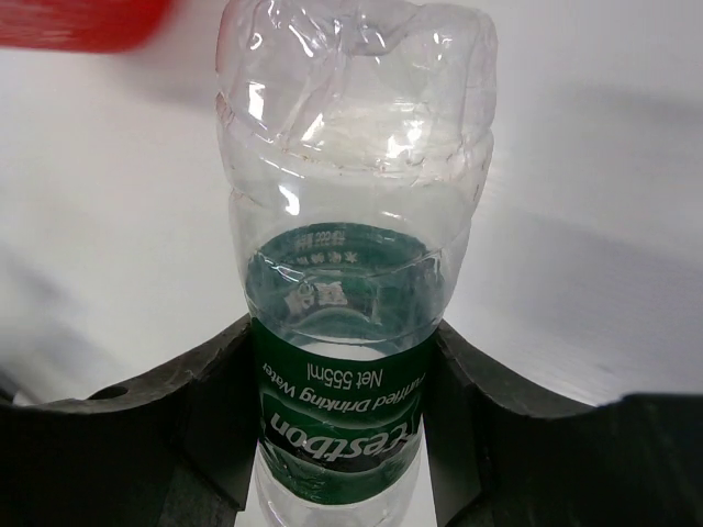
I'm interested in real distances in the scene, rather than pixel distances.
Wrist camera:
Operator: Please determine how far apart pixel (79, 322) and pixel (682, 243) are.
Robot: 20.9 inches
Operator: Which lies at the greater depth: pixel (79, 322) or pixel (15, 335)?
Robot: pixel (15, 335)
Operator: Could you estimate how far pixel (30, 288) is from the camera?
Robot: 19.6 inches
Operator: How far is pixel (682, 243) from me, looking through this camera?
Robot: 7.8 inches
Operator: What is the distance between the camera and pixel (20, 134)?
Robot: 17.2 inches
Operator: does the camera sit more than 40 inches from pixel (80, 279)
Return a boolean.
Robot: false
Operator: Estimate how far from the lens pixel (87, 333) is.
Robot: 18.1 inches
